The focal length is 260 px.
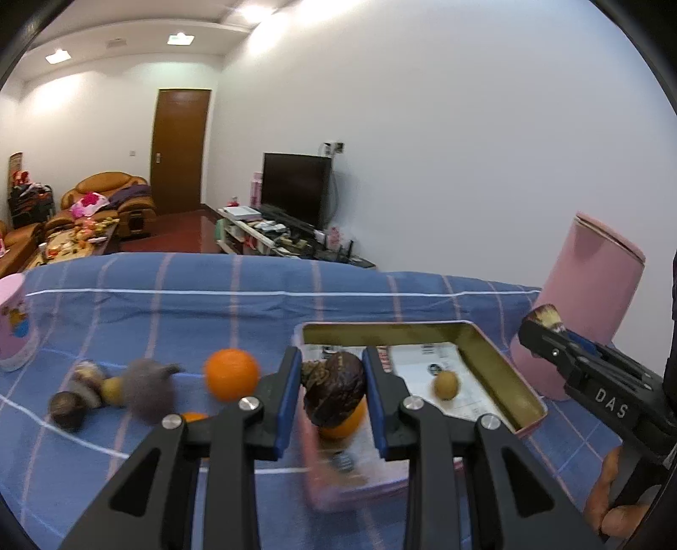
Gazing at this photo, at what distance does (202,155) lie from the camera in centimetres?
338.5

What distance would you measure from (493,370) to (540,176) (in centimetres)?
95.1

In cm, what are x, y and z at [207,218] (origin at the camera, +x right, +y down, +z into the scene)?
(-183.2, -105.7, 346.0)

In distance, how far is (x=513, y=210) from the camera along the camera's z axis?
82.2cm

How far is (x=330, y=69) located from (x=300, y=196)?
3.286 feet

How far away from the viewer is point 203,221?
3333 mm

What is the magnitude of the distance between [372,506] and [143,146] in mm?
4383

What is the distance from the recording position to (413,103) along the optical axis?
1016 millimetres

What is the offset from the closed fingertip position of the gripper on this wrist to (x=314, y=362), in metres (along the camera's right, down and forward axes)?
(-0.007, -0.002, -0.019)

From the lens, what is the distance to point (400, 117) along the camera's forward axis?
1.098 metres

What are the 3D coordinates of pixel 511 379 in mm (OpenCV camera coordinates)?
(177, 88, 197)

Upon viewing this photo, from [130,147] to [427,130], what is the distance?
392.1cm

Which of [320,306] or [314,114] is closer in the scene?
[320,306]

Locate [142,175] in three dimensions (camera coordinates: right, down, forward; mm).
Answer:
(-2809, -1704, 2838)

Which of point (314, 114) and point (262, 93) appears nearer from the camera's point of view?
point (314, 114)

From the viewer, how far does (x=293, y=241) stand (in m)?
1.485

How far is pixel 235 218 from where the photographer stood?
74.03 inches

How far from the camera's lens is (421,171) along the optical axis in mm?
1106

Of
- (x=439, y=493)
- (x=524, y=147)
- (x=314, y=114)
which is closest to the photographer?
(x=439, y=493)

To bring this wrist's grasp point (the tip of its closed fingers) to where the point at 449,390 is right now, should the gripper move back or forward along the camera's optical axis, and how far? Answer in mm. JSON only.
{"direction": "forward", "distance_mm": 79}

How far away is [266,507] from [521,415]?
0.230 metres

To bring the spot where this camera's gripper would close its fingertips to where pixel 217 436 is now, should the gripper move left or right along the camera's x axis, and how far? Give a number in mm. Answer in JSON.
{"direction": "left", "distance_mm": 32}

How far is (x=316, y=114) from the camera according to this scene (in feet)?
5.041

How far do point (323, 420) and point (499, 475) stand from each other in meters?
0.075

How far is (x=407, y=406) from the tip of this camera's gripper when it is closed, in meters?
0.061

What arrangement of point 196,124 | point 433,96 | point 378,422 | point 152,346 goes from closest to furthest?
point 378,422, point 152,346, point 433,96, point 196,124

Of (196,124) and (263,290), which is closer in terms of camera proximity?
(263,290)
